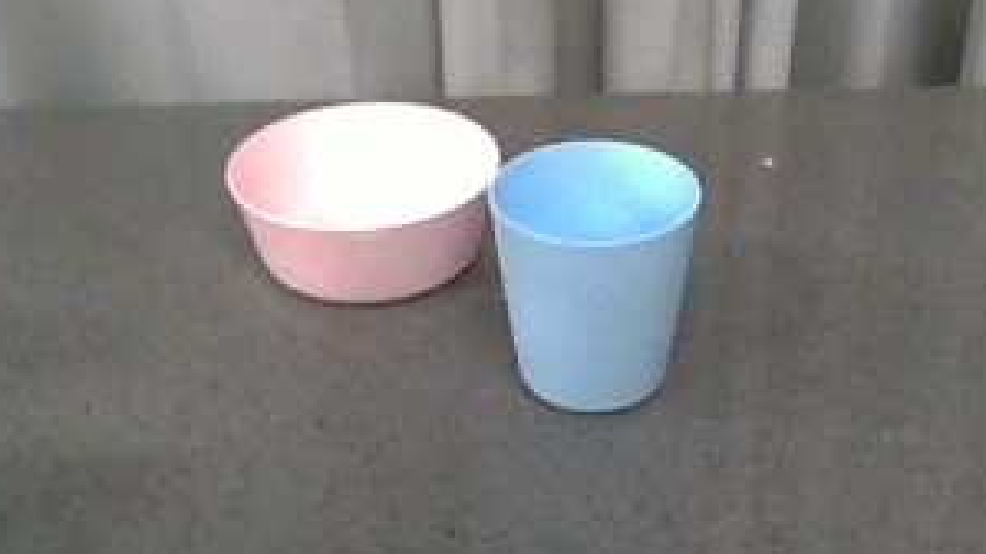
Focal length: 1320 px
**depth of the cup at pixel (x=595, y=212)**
509 mm

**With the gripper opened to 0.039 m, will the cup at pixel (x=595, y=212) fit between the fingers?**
No

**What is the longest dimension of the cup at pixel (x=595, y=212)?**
102 mm

